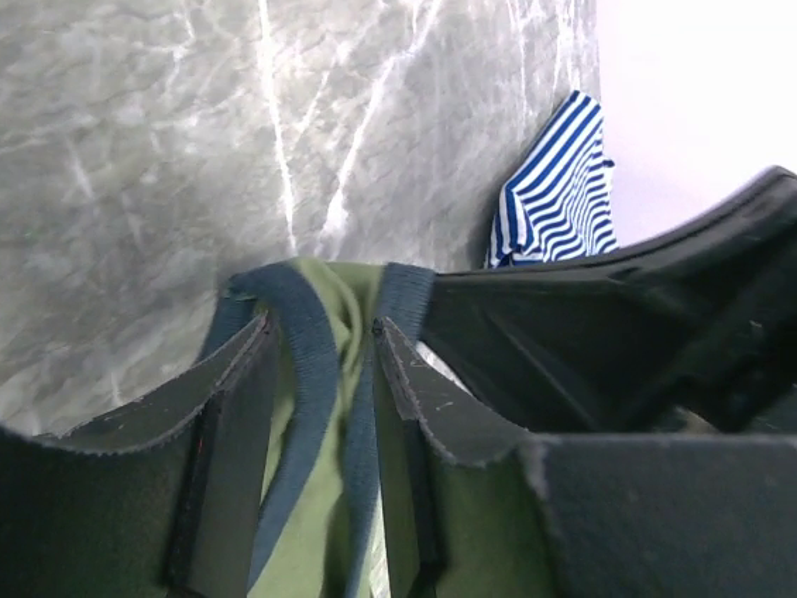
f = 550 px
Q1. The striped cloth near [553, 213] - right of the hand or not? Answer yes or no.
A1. Yes.

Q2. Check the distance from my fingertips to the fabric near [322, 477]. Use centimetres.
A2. I estimate 8.6 cm.

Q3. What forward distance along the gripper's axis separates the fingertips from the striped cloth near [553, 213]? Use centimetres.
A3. 17.2 cm ahead.

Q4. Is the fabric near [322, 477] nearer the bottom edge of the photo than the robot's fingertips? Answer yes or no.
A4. Yes.

